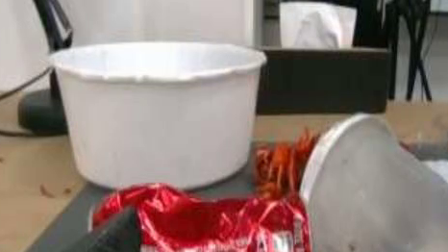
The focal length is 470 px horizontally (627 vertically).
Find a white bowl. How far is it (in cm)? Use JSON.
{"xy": [157, 110], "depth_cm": 41.4}
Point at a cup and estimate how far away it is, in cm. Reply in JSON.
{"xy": [390, 223], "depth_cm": 27.0}
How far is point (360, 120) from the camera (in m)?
0.317
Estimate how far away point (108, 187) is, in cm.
45.0
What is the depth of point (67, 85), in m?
0.425
